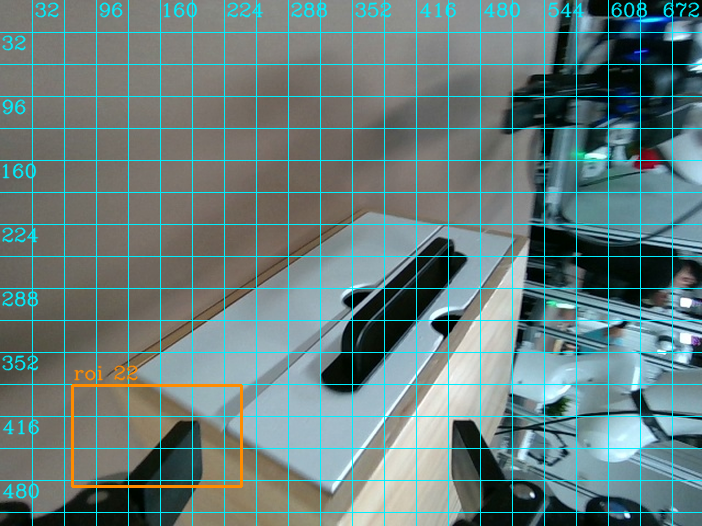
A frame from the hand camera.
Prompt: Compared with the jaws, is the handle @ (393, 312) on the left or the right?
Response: To reach the handle @ (393, 312), the hand has to go right.

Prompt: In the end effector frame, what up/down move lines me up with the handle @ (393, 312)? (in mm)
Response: In the gripper frame, the vertical correction needed to align with the handle @ (393, 312) is 13 mm up.

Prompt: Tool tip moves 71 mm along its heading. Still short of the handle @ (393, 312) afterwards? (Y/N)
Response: Y.

